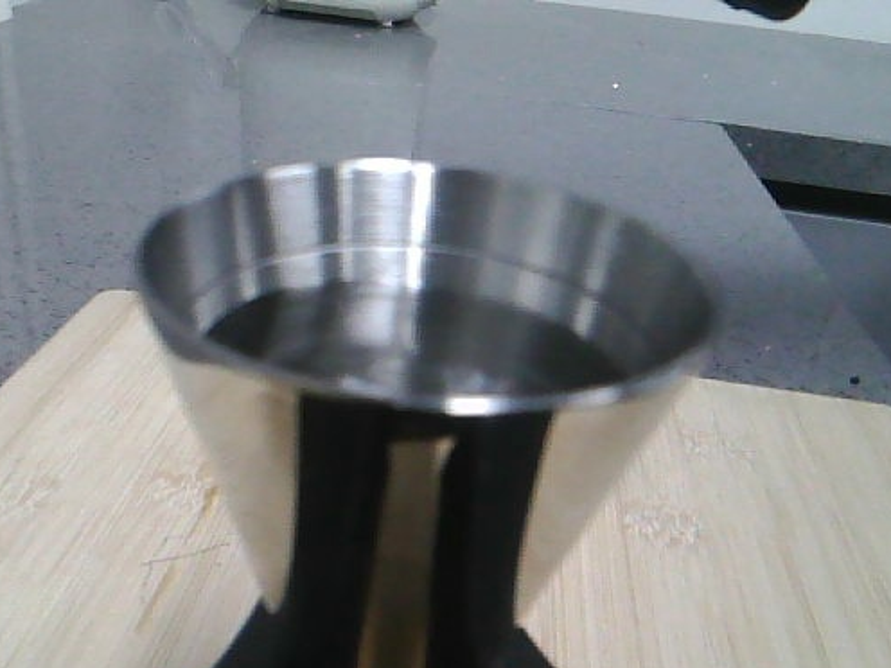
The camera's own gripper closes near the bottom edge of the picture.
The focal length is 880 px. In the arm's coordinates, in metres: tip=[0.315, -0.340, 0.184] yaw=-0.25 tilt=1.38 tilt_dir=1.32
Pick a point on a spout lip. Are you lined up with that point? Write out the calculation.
Spout lip: at (180, 324)
Where the gripper would land if lowered straight down: (380, 646)
Gap right in the image ≈ -0.017 m
Gap up in the image ≈ -0.026 m, after correcting for the viewing angle (in raw pixels, the point is above the landing spot)
Image right, in the arm's axes = (cos(yaw), sin(yaw)) = (cos(-0.25), sin(-0.25)) = (0.969, -0.247)
Image up, in the arm's axes = (-sin(yaw), cos(yaw)) = (0.247, 0.969)
Move = gap right × image right + gap up × image up = -0.017 × (0.969, -0.247) + (-0.026) × (0.247, 0.969) = (-0.023, -0.021) m
Goal = tip + move = (0.315, -0.340) + (-0.023, -0.021) = (0.292, -0.361) m
Length of the move = √((-0.023)² + (-0.021)²) = 0.031 m
Lined up (within 0.02 m)? 0.031 ≥ 0.02, so no
